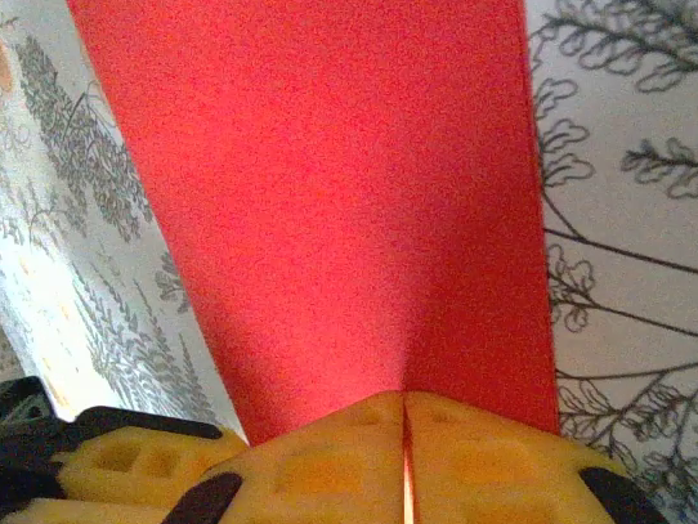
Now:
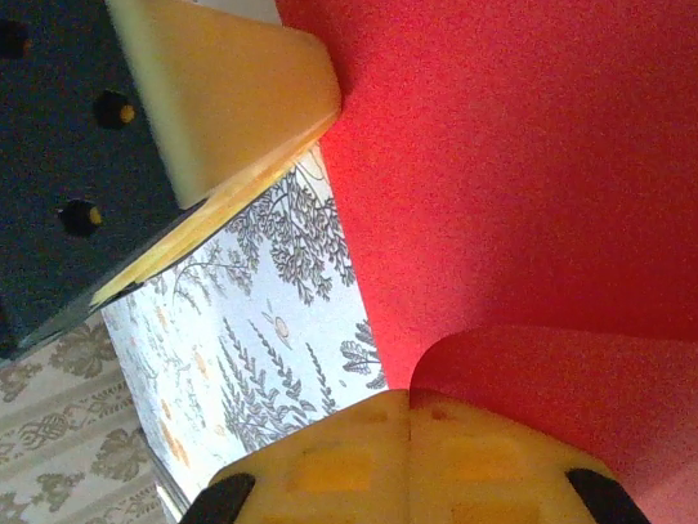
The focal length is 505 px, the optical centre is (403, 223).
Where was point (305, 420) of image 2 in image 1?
[146, 350]
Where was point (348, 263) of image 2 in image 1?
[146, 203]
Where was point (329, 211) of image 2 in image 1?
[125, 156]
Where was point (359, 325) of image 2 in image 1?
[163, 257]
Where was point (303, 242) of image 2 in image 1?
[113, 185]
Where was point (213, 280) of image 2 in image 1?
[57, 226]
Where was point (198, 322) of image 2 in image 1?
[54, 269]
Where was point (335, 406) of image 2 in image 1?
[164, 334]
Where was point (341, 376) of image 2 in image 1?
[161, 305]
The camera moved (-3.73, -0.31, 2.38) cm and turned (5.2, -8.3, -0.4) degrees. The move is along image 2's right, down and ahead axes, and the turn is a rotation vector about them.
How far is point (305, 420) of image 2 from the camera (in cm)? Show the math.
Same point in image 1: (146, 350)
Lens distortion: small
With the camera's turn undone = (146, 350) rotated by (-5.2, 8.3, 0.4) degrees = (226, 389)
Parallax in x = 226 - 305 = -79 px
Pixels from centre = 226 - 403 = -177 px
Depth = (focal length * move right - pixels from centre * move ahead) / parallax = (505 * (-3.73) - (-177) * 2.38) / (-79) = (-1883.65 - (-421.26)) / (-79) = -1462.39 / (-79) = 18.5 cm
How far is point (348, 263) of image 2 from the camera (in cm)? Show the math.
Same point in image 1: (146, 203)
Lens distortion: small
With the camera's turn undone = (146, 203) rotated by (-5.2, 8.3, 0.4) degrees = (232, 247)
Parallax in x = 232 - 348 = -116 px
Pixels from centre = 232 - 403 = -171 px
Depth = (focal length * move right - pixels from centre * move ahead) / parallax = (505 * (-3.73) - (-171) * 2.38) / (-116) = (-1883.65 - (-406.98)) / (-116) = -1476.67 / (-116) = 12.7 cm
